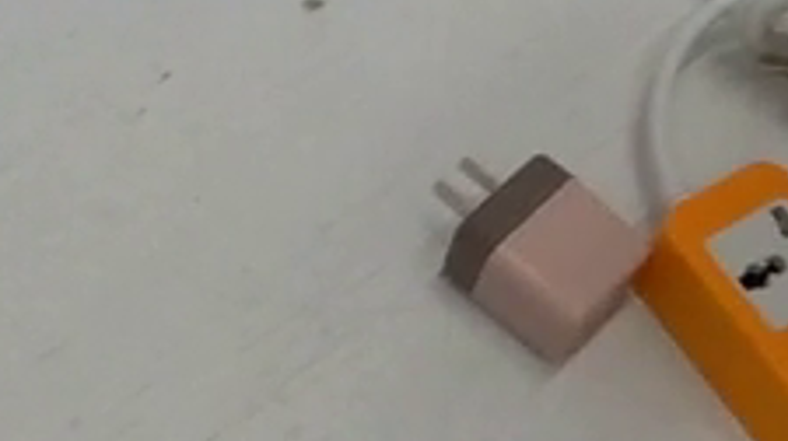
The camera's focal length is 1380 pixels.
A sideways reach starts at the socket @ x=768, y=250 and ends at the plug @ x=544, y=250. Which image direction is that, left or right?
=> left
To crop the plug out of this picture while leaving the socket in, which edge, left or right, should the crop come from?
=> left
